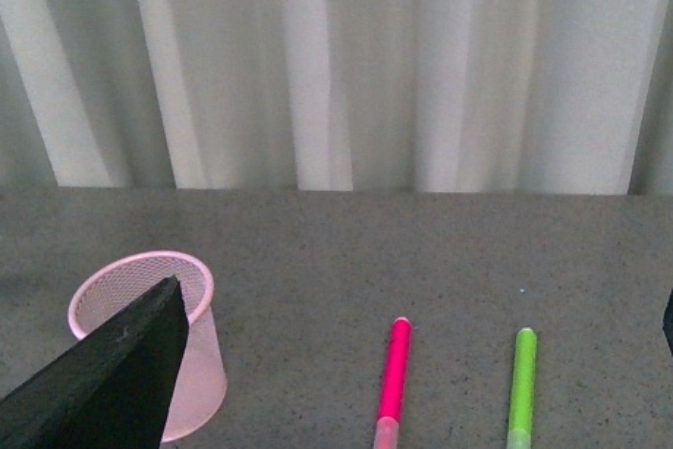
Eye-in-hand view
Q1. Straight-line distance, gripper fingertips to the pink pen located at (399, 349)? Answer in cm. A rough figure will do. Format: JSON
A1. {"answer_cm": 36}

Q2. What horizontal-and-vertical displacement aligns the gripper with the green marker located at (525, 344)? Answer in cm. A rough figure will do. Format: JSON Count right and down as positive.
A2. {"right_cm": 11, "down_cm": 27}

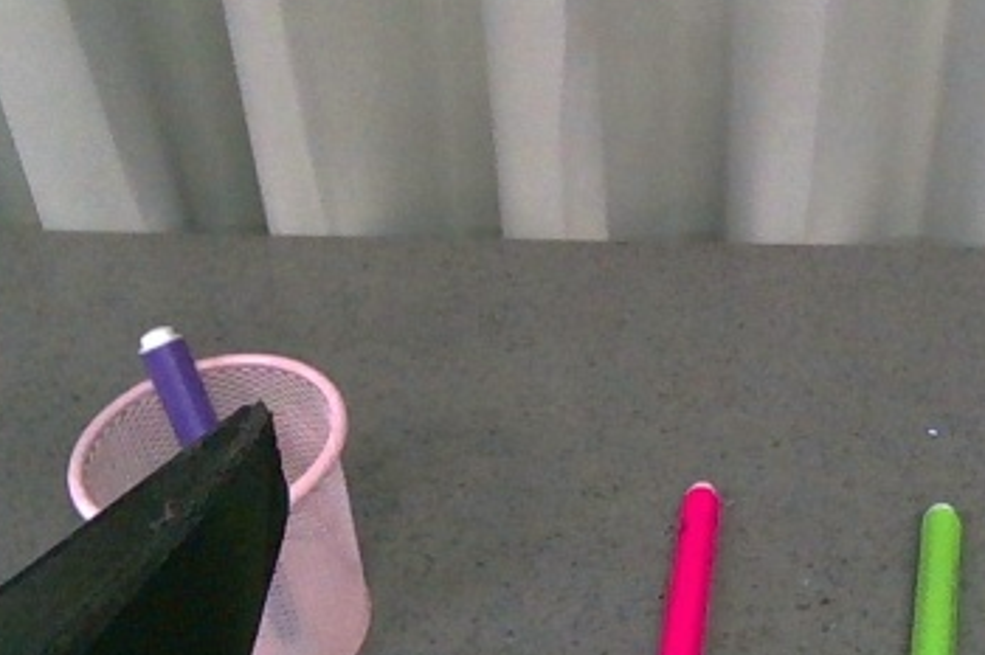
Q3. Straight-line distance, gripper fingertips to the green marker located at (935, 586)? Answer in cm. A rough figure will do. Format: JSON
A3. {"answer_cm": 36}

Q4. What horizontal-and-vertical displacement aligns the gripper with the pink cup located at (316, 608)? Answer in cm. A rough figure will do. Format: JSON Use signs: + is right and down.
A4. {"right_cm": -11, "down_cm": 24}

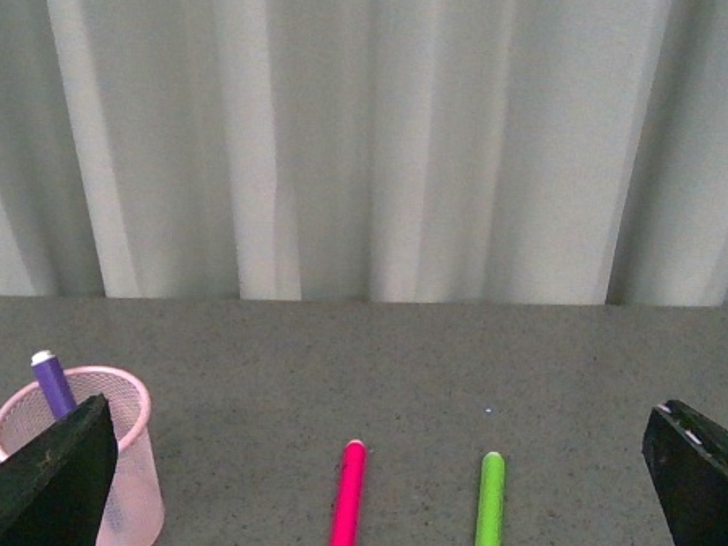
Q5. Straight-line distance, gripper fingertips to the pink pen located at (354, 459)? Answer in cm. A rough figure will do. Format: JSON
A5. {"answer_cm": 36}

Q6. What horizontal-and-vertical displacement aligns the gripper with the pink cup located at (133, 512)? Answer in cm. A rough figure will do. Format: JSON Count right and down as positive.
A6. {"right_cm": -11, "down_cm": 24}

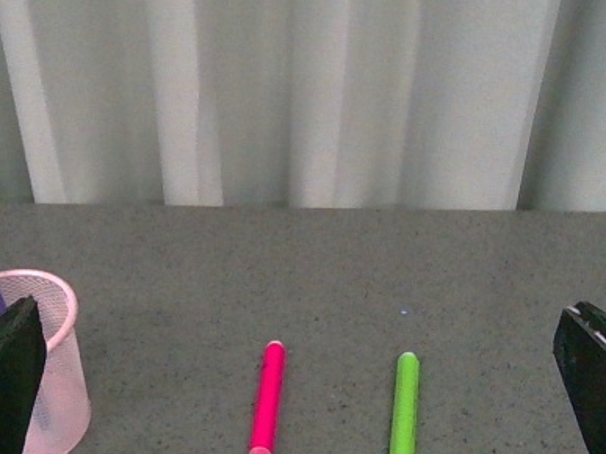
Q7. Straight-line distance, gripper fingertips to the pink pen located at (271, 382)? Answer in cm. A rough figure will do. Format: JSON
A7. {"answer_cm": 35}

Q8. What horizontal-and-vertical displacement aligns the gripper with the green marker located at (406, 384)? Answer in cm. A rough figure will do. Format: JSON Count right and down as positive.
A8. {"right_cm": 11, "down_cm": 27}

